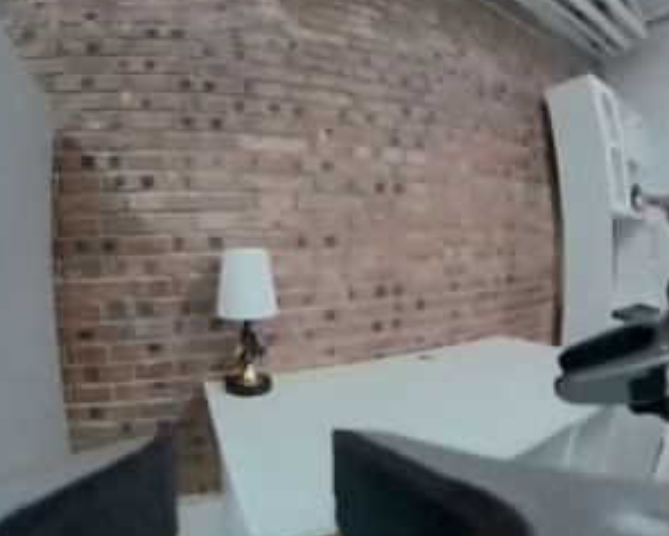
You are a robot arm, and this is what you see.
pixel 462,308 depth beyond pixel 335,347:
271 millimeters
range to pixel 478,390:
899 millimeters
pixel 254,310 distance from lens:
792 millimeters
